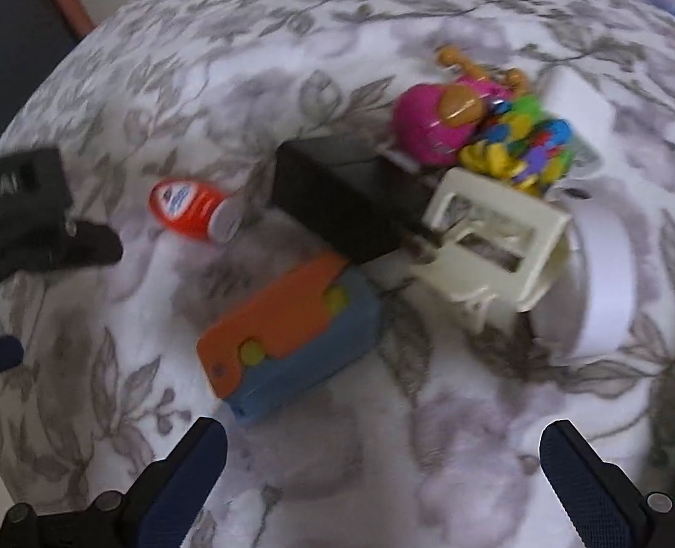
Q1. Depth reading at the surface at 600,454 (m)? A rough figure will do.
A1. 0.11

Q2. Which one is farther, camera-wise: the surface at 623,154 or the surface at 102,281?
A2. surface at 102,281

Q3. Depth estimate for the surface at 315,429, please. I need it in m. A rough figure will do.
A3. 0.13

